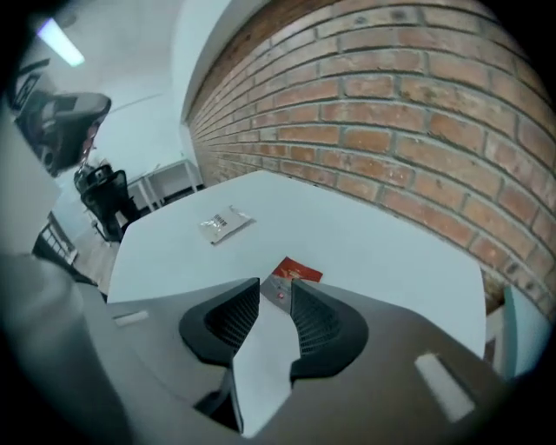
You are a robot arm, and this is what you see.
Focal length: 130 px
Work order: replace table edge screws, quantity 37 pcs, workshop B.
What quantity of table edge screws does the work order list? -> The work order lists 37 pcs of table edge screws.
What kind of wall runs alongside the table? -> A brick wall.
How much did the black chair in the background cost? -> Can't tell from the photo.
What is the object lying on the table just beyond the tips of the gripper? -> It is a small, flat red packet.
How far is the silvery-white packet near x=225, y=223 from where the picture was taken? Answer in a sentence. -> The silvery-white packet near x=225, y=223 sits about 26.2 cm away.
